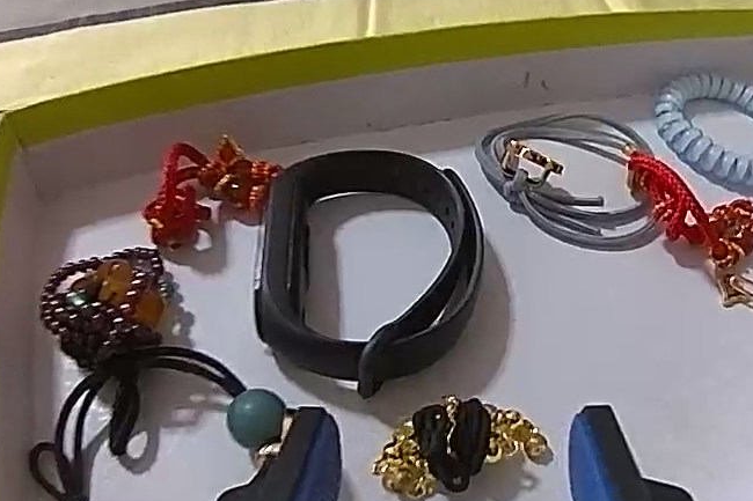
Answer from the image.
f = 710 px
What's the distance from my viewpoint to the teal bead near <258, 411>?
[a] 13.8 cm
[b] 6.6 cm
[a] 13.8 cm
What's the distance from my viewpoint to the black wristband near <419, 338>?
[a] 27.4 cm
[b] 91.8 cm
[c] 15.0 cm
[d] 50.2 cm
[c] 15.0 cm
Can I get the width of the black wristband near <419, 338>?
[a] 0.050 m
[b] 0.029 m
[a] 0.050 m
